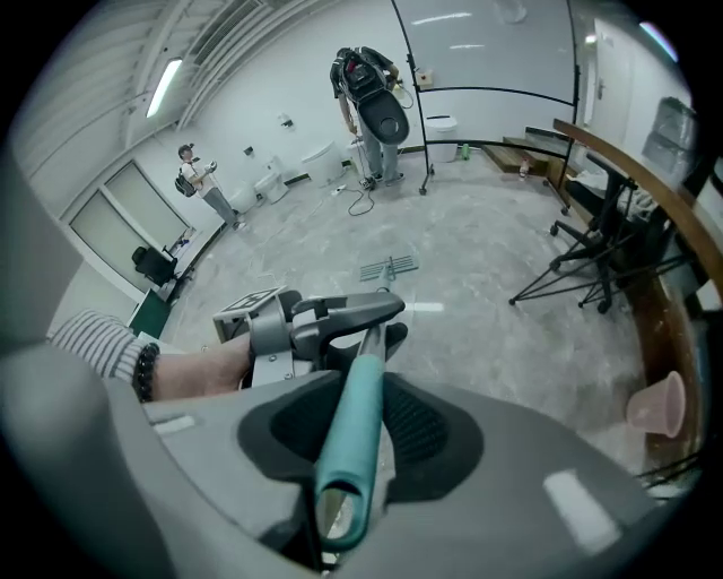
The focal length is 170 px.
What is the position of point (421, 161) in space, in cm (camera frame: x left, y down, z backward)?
(-79.0, -169.4, -190.9)

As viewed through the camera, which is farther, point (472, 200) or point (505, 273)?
point (472, 200)

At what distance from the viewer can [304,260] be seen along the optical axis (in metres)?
1.350

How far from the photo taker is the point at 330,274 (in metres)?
1.161

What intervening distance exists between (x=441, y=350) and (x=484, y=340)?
0.197 meters

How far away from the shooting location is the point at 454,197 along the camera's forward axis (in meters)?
1.251

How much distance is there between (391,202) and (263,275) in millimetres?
1347

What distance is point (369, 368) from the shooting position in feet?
0.366

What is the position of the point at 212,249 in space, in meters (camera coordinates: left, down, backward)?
(2.908, -0.748, -2.648)

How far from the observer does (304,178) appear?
2971 millimetres

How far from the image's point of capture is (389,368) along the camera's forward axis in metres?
0.705

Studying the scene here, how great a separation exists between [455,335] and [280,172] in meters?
3.597

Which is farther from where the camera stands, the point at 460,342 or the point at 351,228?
the point at 351,228

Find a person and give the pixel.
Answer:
(203,174)

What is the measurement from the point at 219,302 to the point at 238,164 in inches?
132.53

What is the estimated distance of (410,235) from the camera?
44.48 inches

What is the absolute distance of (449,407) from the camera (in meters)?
0.060

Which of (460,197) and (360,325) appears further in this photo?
(460,197)
